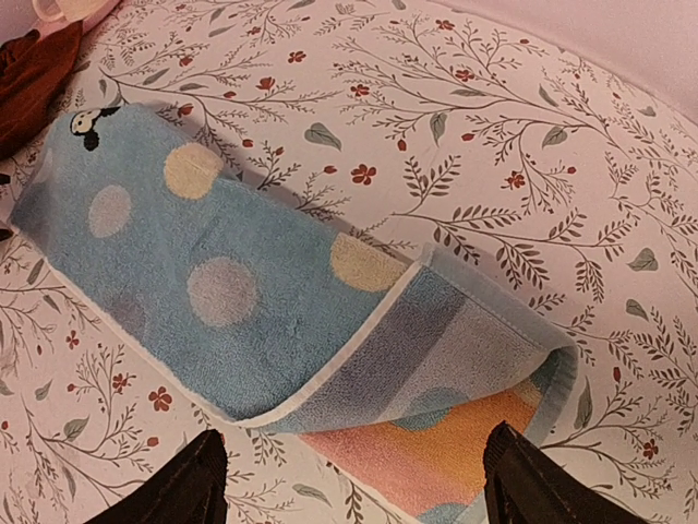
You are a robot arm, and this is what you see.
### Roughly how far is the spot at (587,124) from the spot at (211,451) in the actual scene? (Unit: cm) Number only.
33.3

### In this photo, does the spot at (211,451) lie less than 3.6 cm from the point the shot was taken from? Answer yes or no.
No.

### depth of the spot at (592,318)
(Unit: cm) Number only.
20.4

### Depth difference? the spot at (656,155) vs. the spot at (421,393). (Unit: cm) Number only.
5.3

